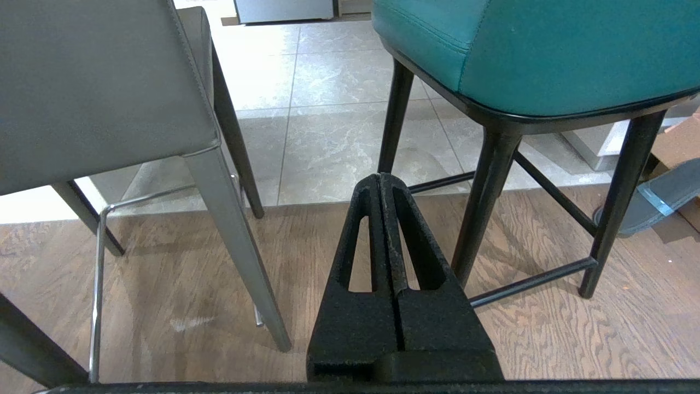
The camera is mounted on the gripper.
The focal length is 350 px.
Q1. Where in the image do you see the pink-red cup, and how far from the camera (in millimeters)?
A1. This photo doesn't show any pink-red cup.

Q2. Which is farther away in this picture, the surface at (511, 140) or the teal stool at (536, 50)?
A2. the surface at (511, 140)

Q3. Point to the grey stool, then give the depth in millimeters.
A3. (110, 88), 313 millimeters

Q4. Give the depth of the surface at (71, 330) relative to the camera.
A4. 797 millimeters

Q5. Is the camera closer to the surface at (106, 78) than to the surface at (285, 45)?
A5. yes

